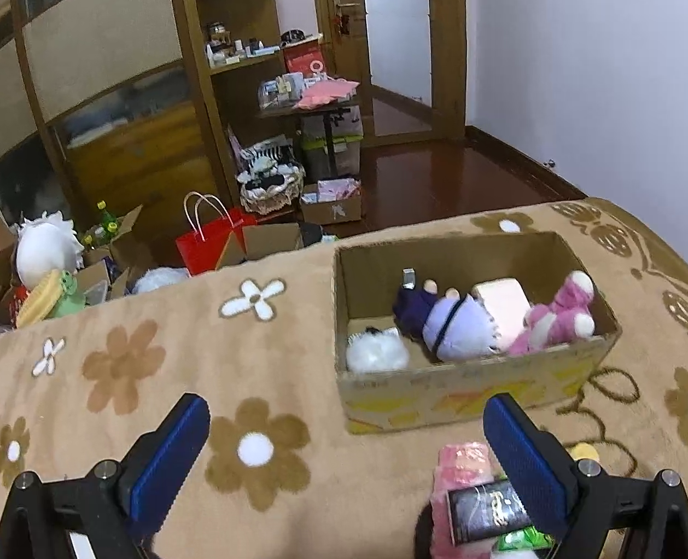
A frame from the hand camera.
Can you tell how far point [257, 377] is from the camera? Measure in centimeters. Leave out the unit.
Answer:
35.1
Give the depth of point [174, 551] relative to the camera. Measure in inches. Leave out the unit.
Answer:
8.2
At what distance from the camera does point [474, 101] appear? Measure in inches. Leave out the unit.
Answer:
74.9
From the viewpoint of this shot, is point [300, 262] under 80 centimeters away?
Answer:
Yes.
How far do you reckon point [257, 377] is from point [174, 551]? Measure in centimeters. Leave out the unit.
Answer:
21.3
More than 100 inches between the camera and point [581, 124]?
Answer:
No.
